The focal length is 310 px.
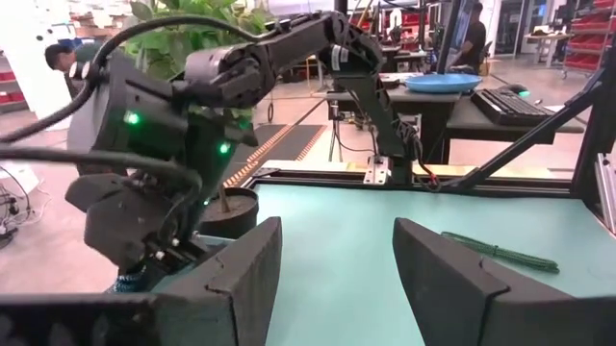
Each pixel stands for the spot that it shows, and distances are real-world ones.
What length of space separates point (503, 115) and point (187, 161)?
0.984m

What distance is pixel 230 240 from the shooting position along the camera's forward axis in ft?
1.803

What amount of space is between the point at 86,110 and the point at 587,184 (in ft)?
2.705

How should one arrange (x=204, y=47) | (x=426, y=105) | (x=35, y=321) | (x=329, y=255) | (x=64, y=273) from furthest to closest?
(x=64, y=273) > (x=426, y=105) > (x=329, y=255) > (x=204, y=47) > (x=35, y=321)

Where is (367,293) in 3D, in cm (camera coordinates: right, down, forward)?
(8.3, 17.2, 45.7)

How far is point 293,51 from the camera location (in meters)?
0.356

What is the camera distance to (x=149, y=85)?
0.241m

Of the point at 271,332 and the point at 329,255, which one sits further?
the point at 329,255

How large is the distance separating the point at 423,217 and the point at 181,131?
51.0 cm

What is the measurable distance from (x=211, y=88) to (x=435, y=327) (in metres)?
0.245

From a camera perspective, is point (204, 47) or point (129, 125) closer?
point (129, 125)

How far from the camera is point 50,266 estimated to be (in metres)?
1.906

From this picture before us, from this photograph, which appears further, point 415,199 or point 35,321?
point 415,199

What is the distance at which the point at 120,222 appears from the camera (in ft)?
0.816

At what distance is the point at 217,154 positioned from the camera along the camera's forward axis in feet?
0.948

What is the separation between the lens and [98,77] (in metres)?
0.219

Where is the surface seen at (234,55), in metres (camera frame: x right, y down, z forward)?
(-0.069, -0.110, 0.280)

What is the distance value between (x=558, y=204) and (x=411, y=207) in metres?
0.296

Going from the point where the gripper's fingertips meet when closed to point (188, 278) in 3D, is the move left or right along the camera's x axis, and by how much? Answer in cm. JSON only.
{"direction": "left", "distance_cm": 3.6}

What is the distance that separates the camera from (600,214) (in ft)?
1.921

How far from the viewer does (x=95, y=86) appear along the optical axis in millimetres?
220

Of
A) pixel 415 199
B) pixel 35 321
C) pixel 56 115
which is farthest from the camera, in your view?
pixel 415 199

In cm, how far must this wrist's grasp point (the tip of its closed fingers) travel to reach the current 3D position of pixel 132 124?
19.2

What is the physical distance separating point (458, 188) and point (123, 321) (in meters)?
0.748

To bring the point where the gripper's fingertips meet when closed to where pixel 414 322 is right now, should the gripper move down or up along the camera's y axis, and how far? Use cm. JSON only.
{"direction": "down", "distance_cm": 17.1}

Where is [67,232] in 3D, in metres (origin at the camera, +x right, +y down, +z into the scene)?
(-1.781, 0.406, 2.259)

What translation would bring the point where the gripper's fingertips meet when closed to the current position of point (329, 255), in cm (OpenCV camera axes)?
(2.2, 11.7, 43.1)
